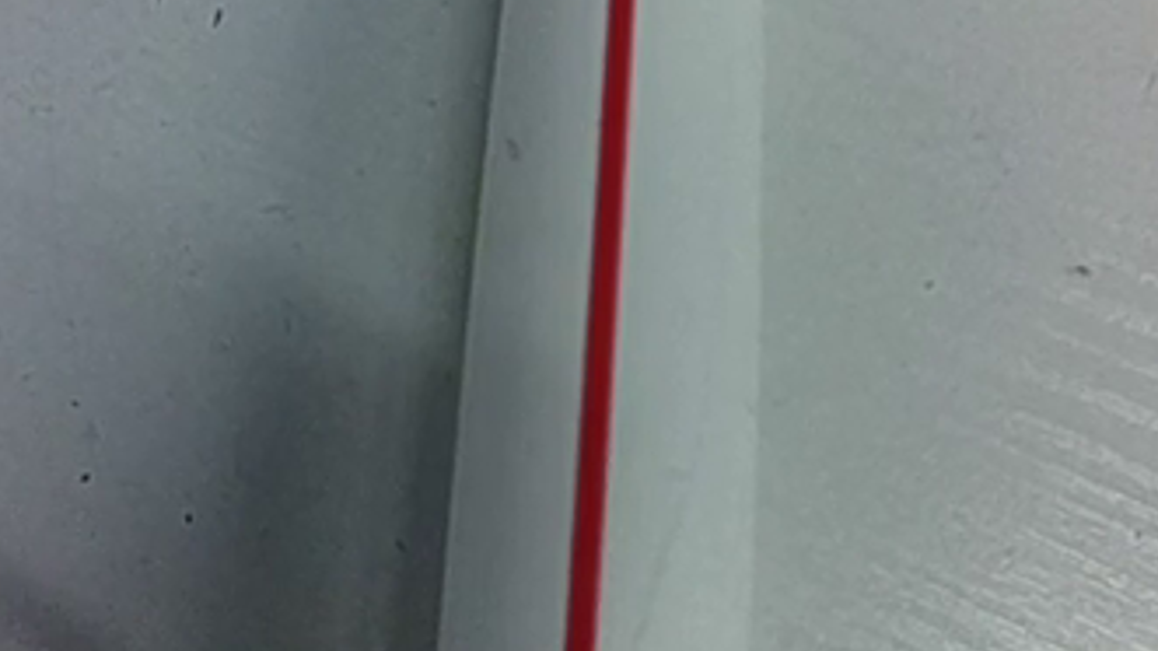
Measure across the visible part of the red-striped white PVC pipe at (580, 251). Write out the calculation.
True size ≈ 2.7 cm
Opposite edges: (477, 243), (756, 265)
Size in the image = √((756 − 477)² + (265 − 243)²) = 280 px
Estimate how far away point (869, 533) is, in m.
0.106
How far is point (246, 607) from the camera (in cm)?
10.9
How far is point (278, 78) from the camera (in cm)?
13.0
